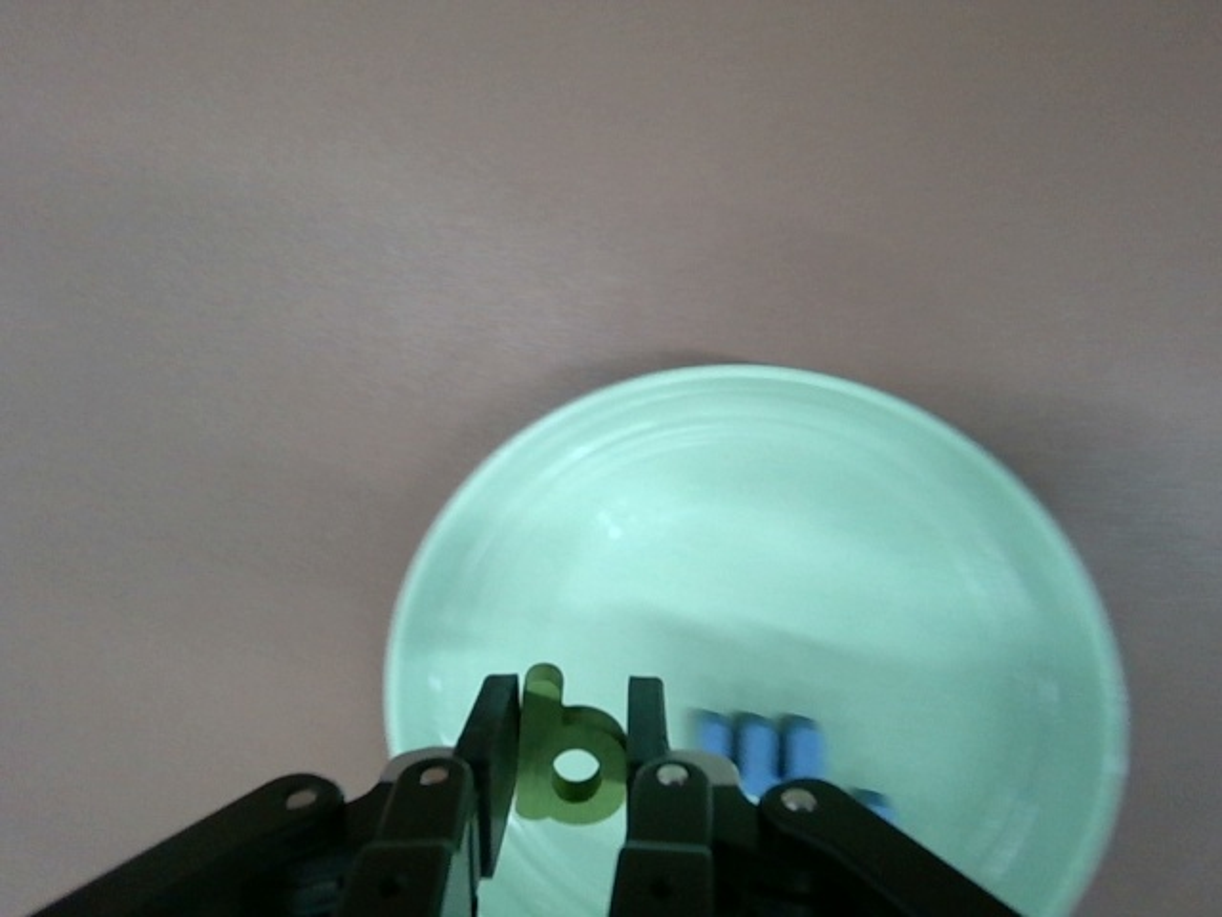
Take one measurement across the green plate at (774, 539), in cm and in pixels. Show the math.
Physical size ≈ 18.6 cm
Opposite edges: (438, 520), (1122, 695)
Size in the image = √((1122 - 438)² + (695 - 520)²) = 706 px
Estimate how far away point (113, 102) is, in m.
0.24
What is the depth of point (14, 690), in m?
0.27
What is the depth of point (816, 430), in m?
0.20
